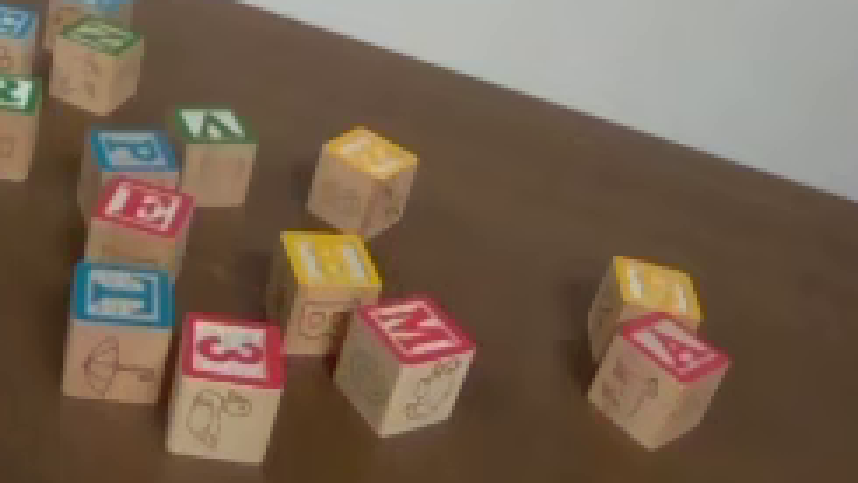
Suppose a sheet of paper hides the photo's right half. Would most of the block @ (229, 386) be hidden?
no
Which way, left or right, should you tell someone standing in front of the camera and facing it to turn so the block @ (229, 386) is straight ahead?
right
